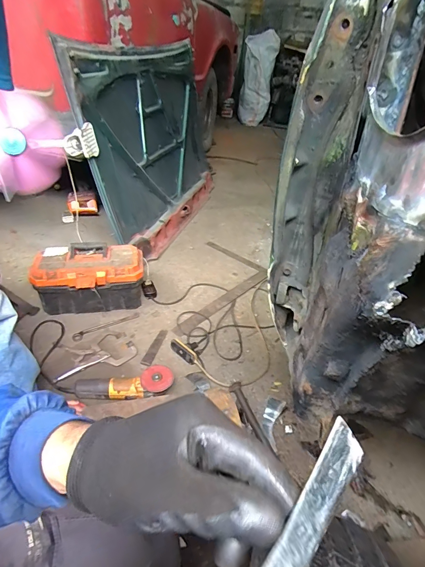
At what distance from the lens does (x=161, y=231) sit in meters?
1.753

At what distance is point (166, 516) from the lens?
0.187 metres

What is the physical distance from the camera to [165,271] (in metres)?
1.624

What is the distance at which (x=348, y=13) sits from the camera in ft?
1.251

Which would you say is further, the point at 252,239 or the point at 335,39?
the point at 252,239

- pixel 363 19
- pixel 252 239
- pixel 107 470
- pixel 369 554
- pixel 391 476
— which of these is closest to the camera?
pixel 107 470

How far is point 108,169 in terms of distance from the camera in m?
1.432

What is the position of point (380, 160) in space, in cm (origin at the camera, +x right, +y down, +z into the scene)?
(14.1, -10.3, 28.2)

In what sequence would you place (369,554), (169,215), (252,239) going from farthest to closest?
(252,239), (169,215), (369,554)

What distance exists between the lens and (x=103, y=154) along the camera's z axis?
1385mm

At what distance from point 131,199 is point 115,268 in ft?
1.561

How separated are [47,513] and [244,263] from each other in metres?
1.432

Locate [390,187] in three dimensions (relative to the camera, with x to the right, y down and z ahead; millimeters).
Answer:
(131, -71, 250)

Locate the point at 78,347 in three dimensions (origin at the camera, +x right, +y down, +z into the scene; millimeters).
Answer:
(-474, 227, 1190)

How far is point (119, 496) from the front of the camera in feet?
0.653

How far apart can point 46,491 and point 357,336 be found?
290mm

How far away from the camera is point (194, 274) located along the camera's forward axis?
1614 mm

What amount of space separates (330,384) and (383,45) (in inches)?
14.79

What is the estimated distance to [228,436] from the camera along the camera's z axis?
21.1 centimetres

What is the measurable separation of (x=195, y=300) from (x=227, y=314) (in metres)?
0.162

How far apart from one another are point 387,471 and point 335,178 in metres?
0.812

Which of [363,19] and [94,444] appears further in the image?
[363,19]
